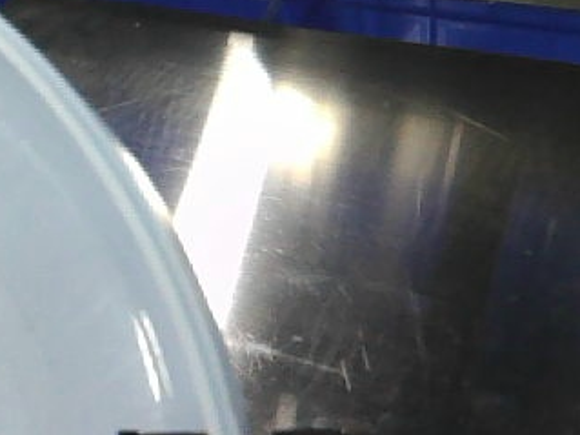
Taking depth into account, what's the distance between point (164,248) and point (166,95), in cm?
48.5
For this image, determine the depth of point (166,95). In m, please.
0.578
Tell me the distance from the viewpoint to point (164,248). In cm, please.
10.5
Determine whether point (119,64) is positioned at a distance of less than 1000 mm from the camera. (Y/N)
Y
